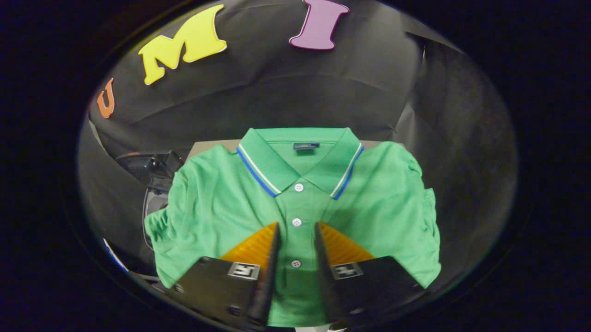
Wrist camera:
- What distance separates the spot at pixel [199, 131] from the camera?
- I'd estimate 550 mm.
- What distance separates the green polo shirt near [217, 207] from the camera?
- I'd estimate 132 mm.
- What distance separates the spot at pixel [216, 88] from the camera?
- I'd estimate 383 mm.
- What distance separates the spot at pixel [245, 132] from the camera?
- I'd estimate 635 mm.
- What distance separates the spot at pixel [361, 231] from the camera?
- I'd estimate 120 mm.
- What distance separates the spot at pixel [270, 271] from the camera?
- I'd estimate 62 mm.
